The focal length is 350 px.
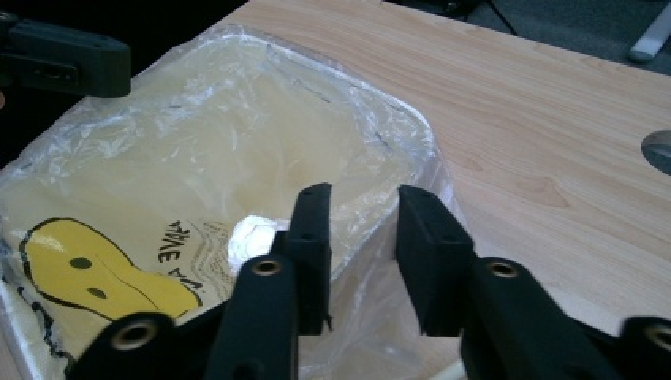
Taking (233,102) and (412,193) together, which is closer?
(412,193)

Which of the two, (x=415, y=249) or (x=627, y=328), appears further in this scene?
(x=415, y=249)

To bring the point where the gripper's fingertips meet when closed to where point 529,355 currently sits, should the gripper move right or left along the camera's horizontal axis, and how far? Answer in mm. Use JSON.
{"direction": "right", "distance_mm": 19}

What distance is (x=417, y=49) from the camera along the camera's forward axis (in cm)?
38.9

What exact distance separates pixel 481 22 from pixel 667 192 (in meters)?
1.41

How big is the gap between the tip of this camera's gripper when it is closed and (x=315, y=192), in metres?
0.02

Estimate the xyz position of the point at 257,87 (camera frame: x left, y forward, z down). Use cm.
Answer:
(4.4, 19.6, -5.8)

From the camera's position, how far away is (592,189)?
0.26 m

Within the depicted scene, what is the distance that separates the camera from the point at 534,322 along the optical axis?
5.5 centimetres

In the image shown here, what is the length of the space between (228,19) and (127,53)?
409 millimetres

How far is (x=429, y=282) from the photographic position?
75 millimetres

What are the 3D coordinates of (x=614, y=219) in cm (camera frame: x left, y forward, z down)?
(-19.9, 24.3, 2.1)

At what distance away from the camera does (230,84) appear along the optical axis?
0.20 m

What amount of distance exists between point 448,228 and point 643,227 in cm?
24.7

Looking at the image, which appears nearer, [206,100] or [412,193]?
[412,193]

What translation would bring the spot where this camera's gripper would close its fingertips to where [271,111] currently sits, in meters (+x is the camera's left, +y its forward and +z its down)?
(0.046, 0.087, -0.052)

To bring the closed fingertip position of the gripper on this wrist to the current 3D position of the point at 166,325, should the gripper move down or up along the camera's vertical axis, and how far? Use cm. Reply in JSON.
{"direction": "down", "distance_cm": 1.7}

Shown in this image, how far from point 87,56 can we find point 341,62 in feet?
0.96

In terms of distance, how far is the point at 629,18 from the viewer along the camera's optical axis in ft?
4.19

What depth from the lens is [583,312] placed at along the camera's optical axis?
21.4 cm

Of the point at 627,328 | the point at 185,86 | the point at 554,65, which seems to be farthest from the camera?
the point at 554,65

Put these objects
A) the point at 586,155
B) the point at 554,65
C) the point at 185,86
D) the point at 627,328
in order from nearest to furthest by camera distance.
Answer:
the point at 627,328 < the point at 185,86 < the point at 586,155 < the point at 554,65

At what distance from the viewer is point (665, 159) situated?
26.9 cm

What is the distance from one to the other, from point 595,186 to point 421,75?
19.1 centimetres

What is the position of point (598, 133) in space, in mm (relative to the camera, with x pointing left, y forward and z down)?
(-220, 284, -47)

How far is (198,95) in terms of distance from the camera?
203 mm

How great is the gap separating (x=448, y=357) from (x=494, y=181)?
141 millimetres
